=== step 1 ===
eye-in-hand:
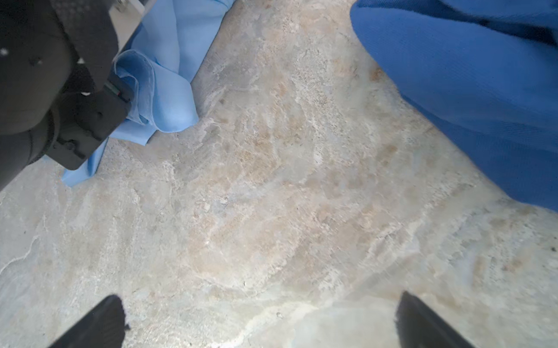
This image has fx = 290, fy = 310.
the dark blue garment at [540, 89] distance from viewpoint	15.1 centimetres
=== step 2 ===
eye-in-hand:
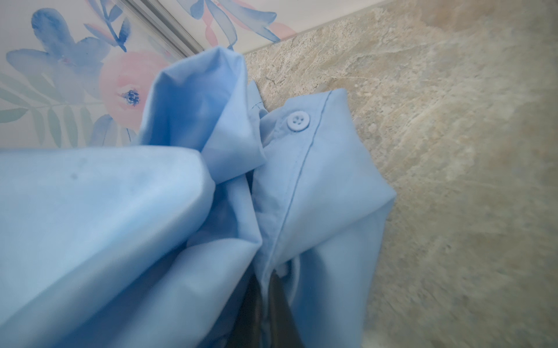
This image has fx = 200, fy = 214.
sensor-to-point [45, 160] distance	5.9 centimetres
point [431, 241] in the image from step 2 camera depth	10.9 centimetres
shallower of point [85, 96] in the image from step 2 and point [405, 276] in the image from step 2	point [405, 276] in the image from step 2
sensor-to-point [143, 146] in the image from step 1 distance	27.2 centimetres
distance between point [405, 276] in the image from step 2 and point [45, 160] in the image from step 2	16.4 centimetres
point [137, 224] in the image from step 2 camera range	5.6 centimetres
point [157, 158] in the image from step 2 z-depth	6.5 centimetres
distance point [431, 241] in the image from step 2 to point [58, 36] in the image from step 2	47.4 centimetres
